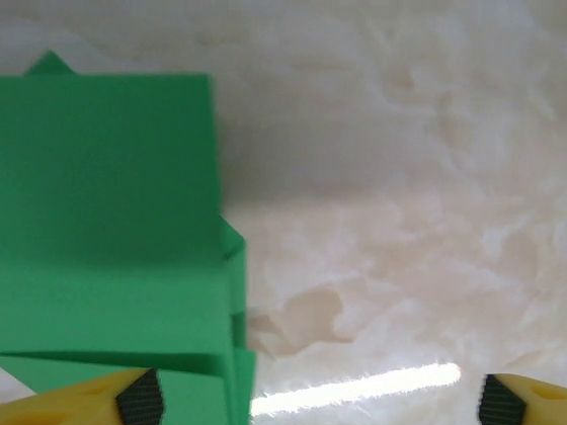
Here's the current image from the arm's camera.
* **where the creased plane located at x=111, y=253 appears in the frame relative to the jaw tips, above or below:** above
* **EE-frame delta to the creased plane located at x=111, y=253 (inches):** 3 left, 0 up and 2 forward
